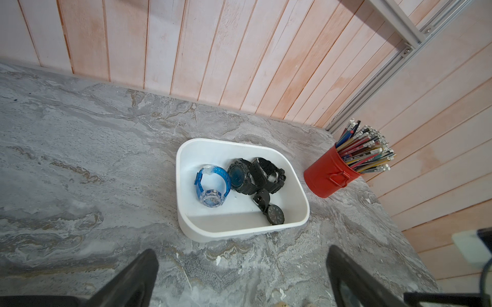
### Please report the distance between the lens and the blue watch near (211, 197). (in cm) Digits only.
28.6

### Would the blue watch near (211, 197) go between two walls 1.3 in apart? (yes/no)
No.

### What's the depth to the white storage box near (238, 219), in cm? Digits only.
31.5

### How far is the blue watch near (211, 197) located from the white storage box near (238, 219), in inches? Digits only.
2.7

